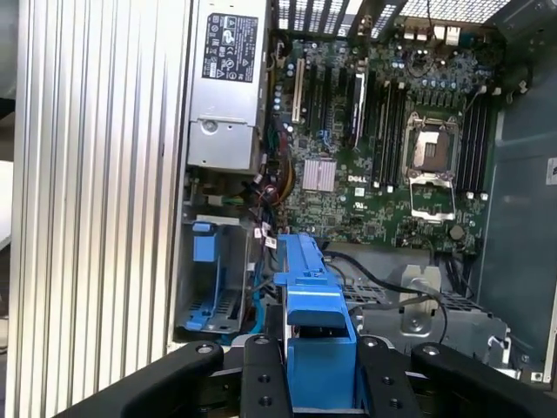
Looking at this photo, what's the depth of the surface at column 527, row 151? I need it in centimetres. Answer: Its depth is about 43.1 cm.
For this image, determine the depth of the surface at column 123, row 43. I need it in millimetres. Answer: That's 509 mm.
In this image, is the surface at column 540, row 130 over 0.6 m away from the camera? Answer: no
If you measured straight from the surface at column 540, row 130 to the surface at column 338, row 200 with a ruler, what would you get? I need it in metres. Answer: It comes to 0.259 m.
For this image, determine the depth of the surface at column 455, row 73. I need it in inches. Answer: 19.3 in, roughly.
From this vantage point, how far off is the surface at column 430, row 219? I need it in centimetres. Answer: Depth: 50.1 cm.
